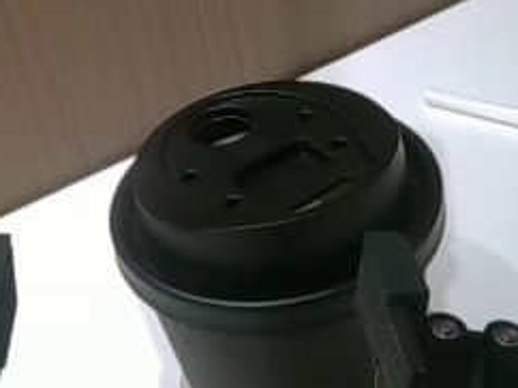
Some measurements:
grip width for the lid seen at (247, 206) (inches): 3.2
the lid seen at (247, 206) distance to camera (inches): 7.5
